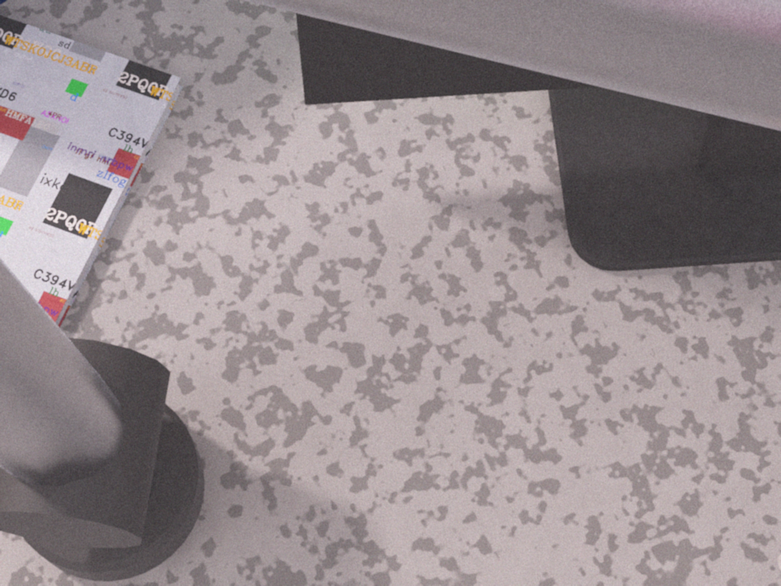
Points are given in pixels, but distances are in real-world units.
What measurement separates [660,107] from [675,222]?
7.7cm

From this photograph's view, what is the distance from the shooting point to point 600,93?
2.641ft

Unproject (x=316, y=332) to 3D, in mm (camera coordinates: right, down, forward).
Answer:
(-42, 23, 756)

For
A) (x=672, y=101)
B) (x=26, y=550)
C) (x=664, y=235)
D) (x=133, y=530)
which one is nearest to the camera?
(x=672, y=101)

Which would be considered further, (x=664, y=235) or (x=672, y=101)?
(x=664, y=235)

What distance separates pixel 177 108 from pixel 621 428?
33.1cm

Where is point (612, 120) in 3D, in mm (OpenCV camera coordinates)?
(135, -105, 798)

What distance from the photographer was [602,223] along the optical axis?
77.3 centimetres

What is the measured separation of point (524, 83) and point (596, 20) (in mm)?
529

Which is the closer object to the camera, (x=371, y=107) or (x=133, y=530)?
(x=133, y=530)

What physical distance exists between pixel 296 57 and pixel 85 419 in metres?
0.342

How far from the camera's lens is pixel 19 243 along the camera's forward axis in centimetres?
76.2

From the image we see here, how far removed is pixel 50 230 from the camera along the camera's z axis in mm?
766

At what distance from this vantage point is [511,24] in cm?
20.0

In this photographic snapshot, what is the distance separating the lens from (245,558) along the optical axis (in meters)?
0.708

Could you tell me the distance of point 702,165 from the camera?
2.553 feet

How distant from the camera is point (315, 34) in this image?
0.660 metres

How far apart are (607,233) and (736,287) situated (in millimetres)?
82

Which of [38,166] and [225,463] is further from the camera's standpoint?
[38,166]

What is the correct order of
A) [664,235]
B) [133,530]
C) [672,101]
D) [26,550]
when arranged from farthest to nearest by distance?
[664,235], [26,550], [133,530], [672,101]

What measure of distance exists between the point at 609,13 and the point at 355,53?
0.491 metres

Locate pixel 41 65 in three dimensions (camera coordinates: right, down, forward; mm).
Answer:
(-215, -140, 807)

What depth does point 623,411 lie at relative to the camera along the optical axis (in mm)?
740
